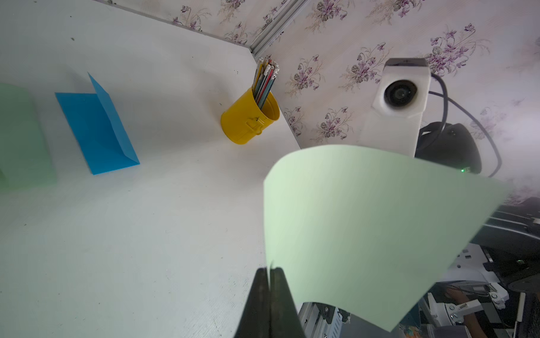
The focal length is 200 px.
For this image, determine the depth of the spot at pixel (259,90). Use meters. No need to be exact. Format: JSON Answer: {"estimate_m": 0.41}
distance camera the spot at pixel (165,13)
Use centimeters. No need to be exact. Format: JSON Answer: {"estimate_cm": 49}
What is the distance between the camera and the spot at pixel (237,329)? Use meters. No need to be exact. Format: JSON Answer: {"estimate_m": 0.06}
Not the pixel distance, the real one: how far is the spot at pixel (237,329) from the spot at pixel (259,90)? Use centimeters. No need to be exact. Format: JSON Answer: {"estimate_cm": 41}
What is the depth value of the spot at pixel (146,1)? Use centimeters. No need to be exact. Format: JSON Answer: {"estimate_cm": 45}
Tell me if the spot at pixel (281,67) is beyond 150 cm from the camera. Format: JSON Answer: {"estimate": false}
